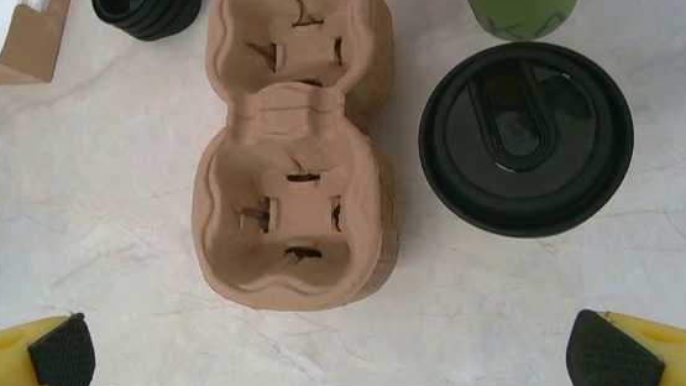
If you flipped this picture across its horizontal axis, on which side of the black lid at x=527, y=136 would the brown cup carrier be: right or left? Left.
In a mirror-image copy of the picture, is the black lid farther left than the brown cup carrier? Yes.
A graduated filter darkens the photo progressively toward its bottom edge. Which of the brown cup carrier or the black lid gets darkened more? The brown cup carrier.
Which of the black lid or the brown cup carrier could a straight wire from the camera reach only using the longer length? The brown cup carrier.
